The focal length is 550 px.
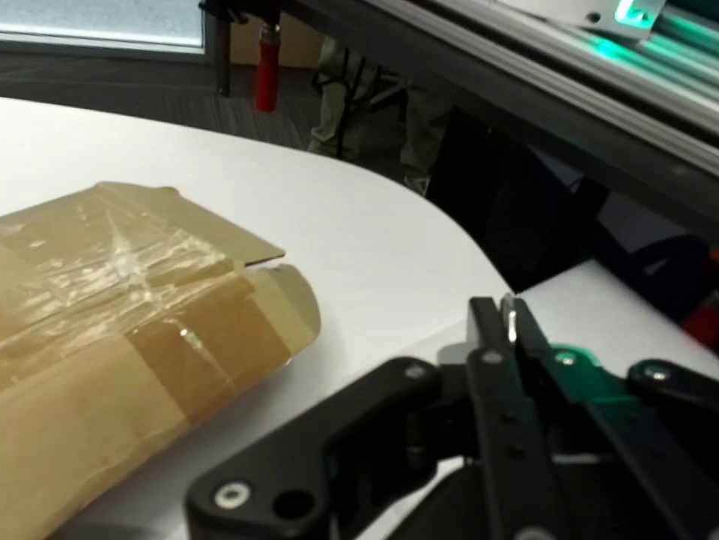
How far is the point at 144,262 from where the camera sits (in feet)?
0.762

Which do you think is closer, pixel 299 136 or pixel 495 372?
pixel 495 372

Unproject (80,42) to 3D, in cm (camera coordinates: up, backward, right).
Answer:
(94.3, -236.4, -115.1)

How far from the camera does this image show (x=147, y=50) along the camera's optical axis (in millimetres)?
2434

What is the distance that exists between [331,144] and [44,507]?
171.8cm

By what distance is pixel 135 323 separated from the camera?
7.91 inches

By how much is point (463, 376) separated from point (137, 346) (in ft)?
0.399

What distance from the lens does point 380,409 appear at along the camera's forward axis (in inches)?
4.20

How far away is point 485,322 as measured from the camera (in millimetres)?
146

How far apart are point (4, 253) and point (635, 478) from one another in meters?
0.249

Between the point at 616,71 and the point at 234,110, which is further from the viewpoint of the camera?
the point at 234,110

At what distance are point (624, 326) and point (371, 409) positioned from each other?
0.287 metres

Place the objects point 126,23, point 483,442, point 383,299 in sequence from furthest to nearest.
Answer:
point 126,23, point 383,299, point 483,442

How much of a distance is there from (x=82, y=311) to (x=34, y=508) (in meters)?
0.069

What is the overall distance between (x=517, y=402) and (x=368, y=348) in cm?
20.7

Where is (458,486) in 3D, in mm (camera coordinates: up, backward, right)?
(-35, -89, 16)

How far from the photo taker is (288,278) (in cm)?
24.6

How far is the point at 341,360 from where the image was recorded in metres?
0.297

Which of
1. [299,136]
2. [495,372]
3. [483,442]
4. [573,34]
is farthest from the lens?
[299,136]

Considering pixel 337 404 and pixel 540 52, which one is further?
pixel 540 52

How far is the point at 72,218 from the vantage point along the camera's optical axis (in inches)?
10.32

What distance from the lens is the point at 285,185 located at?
0.412 metres

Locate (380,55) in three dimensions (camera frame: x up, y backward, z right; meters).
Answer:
(0.159, -0.409, 0.016)
